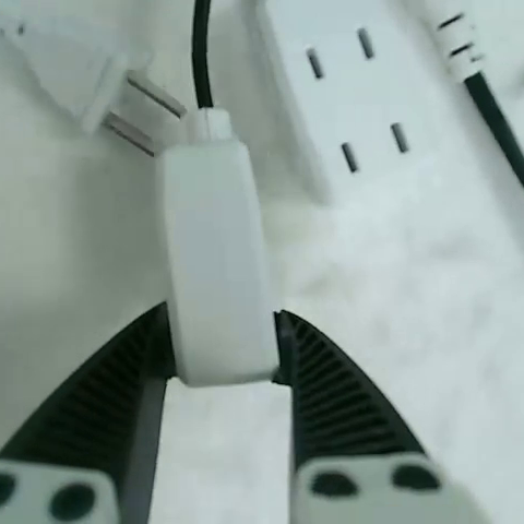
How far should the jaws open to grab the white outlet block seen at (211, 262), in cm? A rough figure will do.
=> 2 cm
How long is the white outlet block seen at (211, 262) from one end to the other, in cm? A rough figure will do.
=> 6 cm
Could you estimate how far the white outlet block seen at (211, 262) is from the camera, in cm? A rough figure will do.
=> 11 cm
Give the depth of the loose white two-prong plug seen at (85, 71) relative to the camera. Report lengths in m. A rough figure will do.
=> 0.14 m
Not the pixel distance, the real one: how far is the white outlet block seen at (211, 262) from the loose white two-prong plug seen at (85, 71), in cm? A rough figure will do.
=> 7 cm
